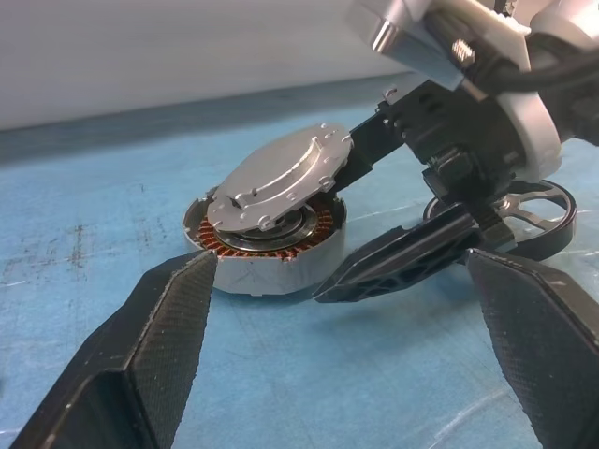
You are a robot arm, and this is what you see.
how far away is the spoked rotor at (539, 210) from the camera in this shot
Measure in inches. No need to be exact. 9
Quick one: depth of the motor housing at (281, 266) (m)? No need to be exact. 0.18
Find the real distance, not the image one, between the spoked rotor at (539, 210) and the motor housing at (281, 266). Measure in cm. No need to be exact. 16
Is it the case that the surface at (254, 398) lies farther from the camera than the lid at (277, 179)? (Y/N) N
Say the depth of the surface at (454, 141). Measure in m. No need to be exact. 0.15
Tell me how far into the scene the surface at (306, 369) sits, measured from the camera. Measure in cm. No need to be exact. 16
